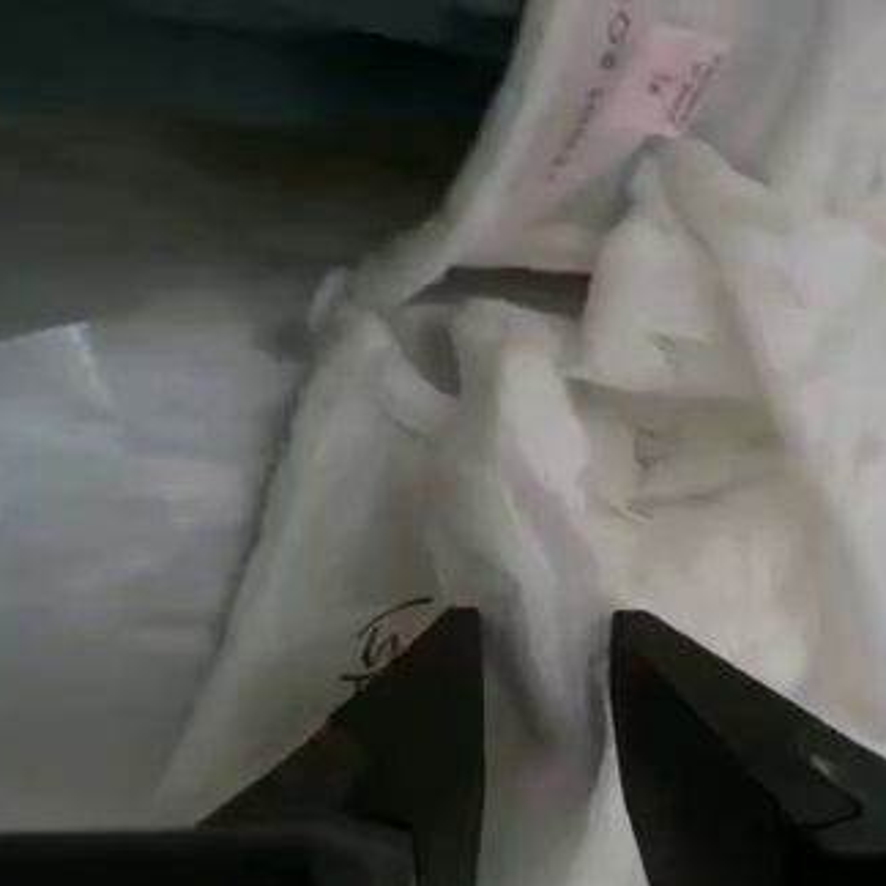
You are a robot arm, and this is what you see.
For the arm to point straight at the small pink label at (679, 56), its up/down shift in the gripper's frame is 0.071 metres up.
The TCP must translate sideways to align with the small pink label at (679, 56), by 0.019 metres to the right.
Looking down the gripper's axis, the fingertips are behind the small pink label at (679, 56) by 0.037 metres.
